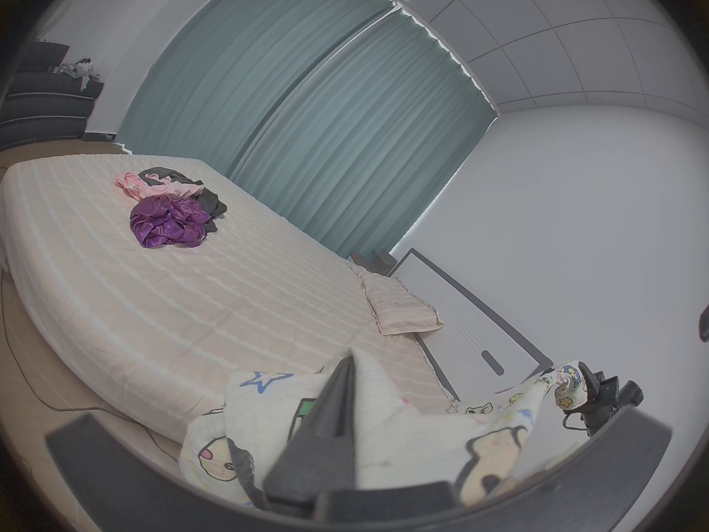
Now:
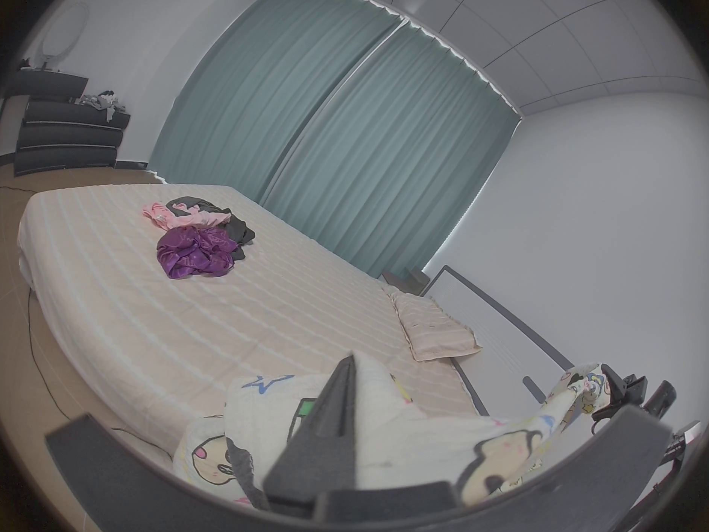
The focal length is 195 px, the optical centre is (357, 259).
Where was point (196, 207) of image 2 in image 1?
[168, 178]
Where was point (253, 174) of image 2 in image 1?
[224, 148]
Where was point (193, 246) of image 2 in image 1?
[167, 215]
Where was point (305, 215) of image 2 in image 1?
[276, 192]
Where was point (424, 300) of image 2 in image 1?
[390, 280]
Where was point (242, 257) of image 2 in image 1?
[214, 229]
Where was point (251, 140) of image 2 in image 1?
[225, 113]
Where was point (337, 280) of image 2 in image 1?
[307, 257]
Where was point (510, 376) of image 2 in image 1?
[470, 350]
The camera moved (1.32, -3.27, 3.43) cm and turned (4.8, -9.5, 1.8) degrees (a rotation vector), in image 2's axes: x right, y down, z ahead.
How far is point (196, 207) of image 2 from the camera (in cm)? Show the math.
In image 1: (168, 178)
Lens distortion: too large to triangulate
Depth by eye ≈ 71.6 cm
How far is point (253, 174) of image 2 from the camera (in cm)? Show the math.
In image 1: (224, 148)
Lens distortion: too large to triangulate
Depth by eye ≈ 160.6 cm
